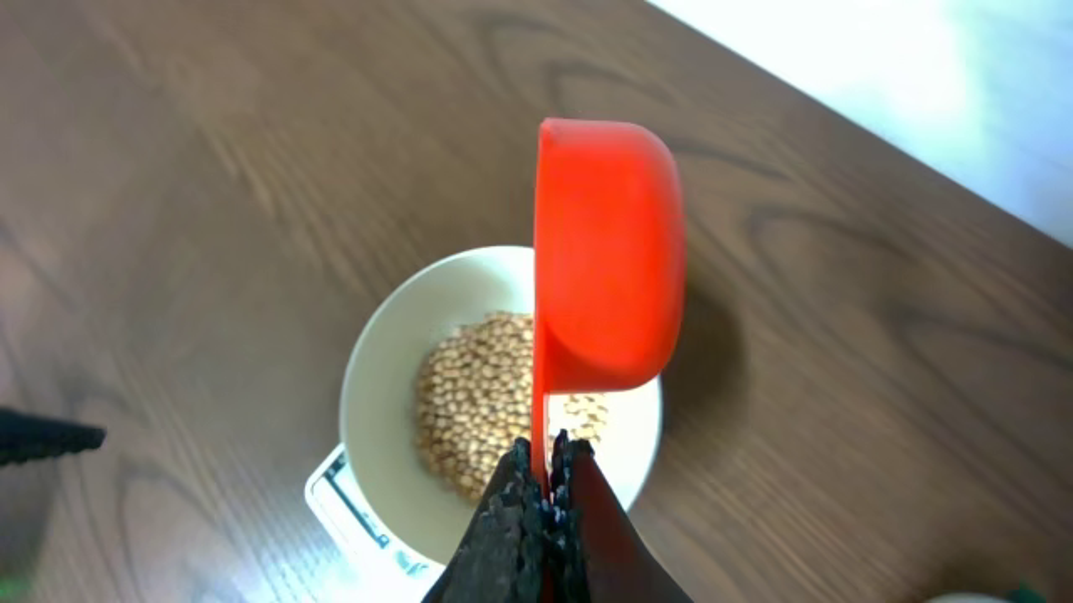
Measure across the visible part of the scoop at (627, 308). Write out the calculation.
Real size ≈ 2.6 cm
Edge pixels: (534, 307), (680, 309)
Size in the image = √((680 - 534)² + (309 - 307)²) = 146 px
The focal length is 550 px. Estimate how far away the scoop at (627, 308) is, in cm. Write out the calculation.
Depth = focal length × real size / size in the image = 550 × 2.6 / 146 = 9.8 cm
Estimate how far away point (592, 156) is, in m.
0.100
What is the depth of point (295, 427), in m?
0.405
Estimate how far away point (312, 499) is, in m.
0.371
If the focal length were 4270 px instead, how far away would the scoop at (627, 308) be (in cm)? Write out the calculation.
Depth = focal length × real size / size in the image = 4270 × 2.6 / 146 = 76.0 cm
